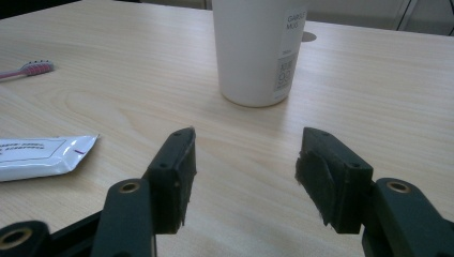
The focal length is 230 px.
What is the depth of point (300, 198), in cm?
14.2
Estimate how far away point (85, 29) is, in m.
0.40
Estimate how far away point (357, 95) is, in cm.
22.3
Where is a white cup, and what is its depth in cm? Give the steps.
Location: (259, 50)
Edge pixels: (216, 53), (298, 53)
Apparent span = 298 - 216 = 82 px
Real span ~ 6.6 cm
Distance from the camera = focal length * real span / apparent span = 230 * 6.6 / 82 = 18.5 cm
